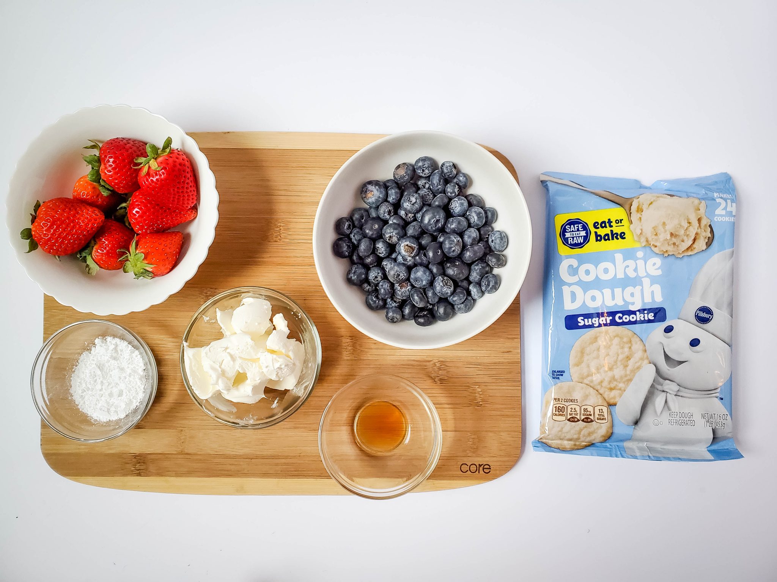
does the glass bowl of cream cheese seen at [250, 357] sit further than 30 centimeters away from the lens yes
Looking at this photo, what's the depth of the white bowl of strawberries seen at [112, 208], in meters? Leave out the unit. 0.388
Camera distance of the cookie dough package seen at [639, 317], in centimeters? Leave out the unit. 42.0
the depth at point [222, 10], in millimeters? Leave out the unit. 448
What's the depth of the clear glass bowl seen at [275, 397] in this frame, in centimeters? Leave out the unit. 39.5
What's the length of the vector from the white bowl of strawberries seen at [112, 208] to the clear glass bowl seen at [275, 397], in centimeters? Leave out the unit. 18.1
